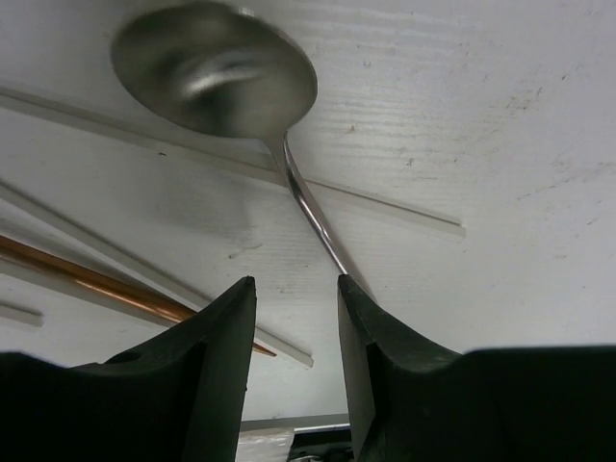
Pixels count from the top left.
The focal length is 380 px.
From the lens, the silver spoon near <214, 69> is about 101 mm away.
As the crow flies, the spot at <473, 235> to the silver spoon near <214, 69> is 131 mm.
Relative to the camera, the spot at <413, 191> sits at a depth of 149 mm.
